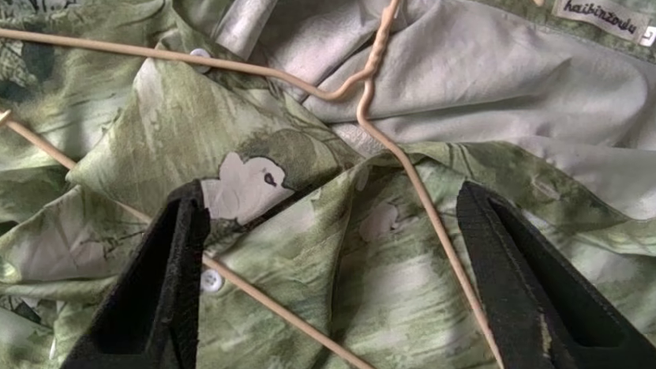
depth to pixel (615, 251) (meters): 0.259
pixel (385, 306) observed depth (meters): 0.269
pixel (221, 285) z distance from camera (meters): 0.258
estimated depth of pixel (163, 1) (meters): 0.256
